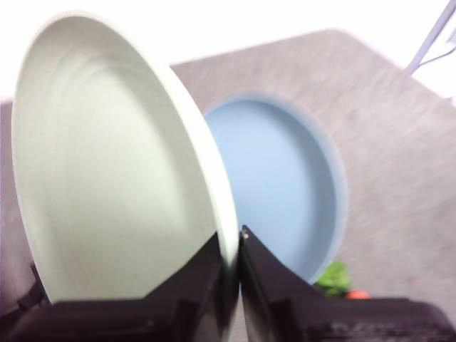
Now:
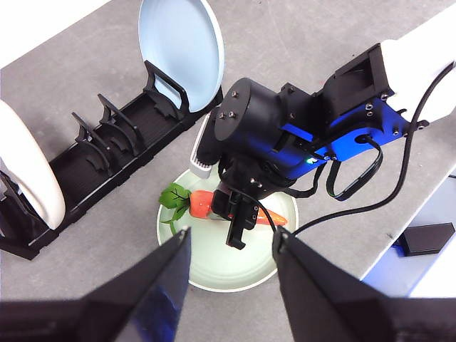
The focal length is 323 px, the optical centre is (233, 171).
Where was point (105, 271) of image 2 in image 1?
out of view
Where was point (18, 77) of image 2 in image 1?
out of view
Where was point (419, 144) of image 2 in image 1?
out of view
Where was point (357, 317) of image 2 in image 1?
on the gripper
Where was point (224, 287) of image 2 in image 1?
out of view
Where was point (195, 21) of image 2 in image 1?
[288, 172]
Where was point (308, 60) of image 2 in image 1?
[390, 237]
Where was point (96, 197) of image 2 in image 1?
out of view
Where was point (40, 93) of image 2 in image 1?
out of view
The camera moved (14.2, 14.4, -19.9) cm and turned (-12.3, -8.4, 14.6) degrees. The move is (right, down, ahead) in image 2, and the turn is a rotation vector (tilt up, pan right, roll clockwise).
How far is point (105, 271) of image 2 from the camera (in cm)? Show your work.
Same point in image 1: out of view, so can't triangulate
Estimated depth ~ 45.8 cm
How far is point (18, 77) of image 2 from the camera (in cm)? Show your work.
Same point in image 1: out of view, so can't triangulate
Estimated depth ~ 66.3 cm
